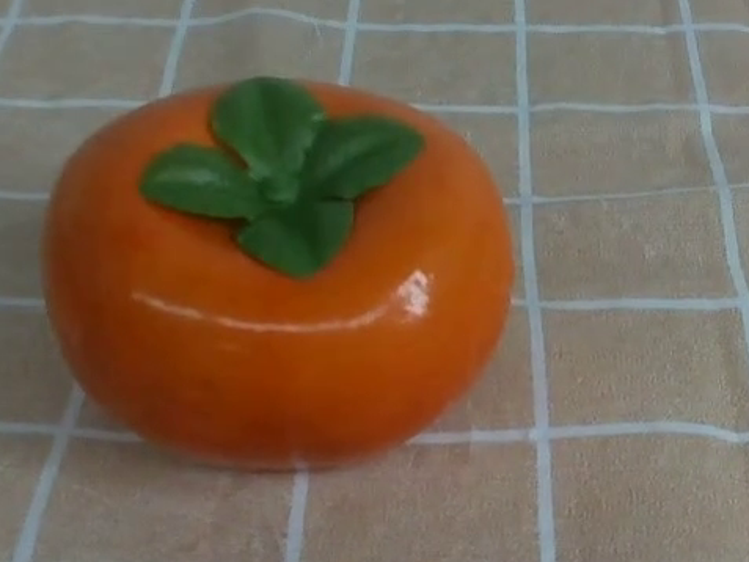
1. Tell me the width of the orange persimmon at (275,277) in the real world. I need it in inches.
approximately 3.4 inches
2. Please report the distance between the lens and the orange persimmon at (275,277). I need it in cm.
approximately 25.0 centimeters
